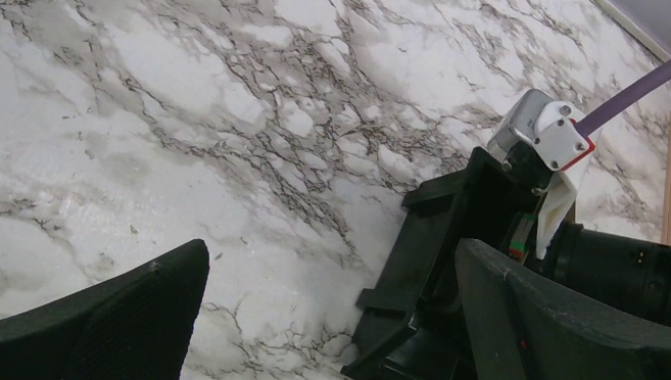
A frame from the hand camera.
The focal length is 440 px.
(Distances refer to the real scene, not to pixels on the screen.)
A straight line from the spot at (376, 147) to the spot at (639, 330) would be 12 inches long.
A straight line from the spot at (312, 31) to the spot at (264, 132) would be 4 inches long.
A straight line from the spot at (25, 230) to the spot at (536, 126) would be 11 inches long.
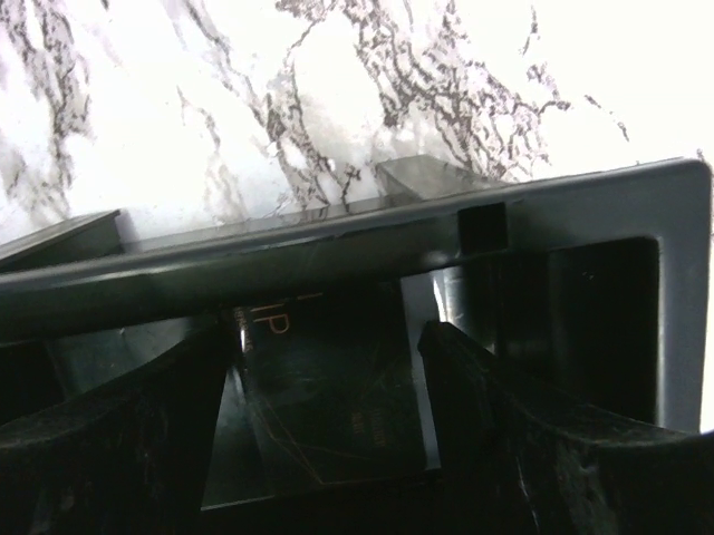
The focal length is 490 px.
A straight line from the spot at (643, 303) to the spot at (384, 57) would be 4 inches long.
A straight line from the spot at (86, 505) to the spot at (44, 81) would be 5 inches long.
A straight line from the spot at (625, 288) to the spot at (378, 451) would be 4 inches long.
